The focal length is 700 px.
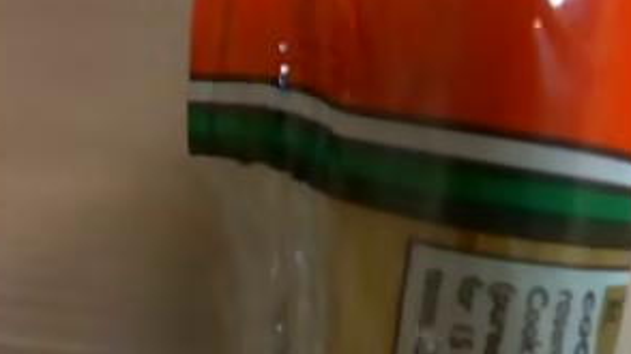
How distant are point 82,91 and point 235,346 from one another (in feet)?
0.443

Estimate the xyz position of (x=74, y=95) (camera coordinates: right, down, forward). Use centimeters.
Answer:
(-10.7, -3.6, 33.7)

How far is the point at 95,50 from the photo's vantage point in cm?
34.0

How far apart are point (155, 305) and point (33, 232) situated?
0.206 feet

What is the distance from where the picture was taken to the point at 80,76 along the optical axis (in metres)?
0.339

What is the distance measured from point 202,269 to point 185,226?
0.83 inches

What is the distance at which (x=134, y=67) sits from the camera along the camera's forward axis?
0.338m

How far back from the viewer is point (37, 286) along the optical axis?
1.069ft

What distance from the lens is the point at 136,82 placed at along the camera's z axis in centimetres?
33.7

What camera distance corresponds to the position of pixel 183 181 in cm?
33.0

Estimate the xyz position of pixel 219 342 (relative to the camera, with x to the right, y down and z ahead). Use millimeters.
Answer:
(-42, 74, 319)

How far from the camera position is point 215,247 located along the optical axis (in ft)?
1.063

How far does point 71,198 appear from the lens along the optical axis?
1.085ft

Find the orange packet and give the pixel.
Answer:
[481,144]
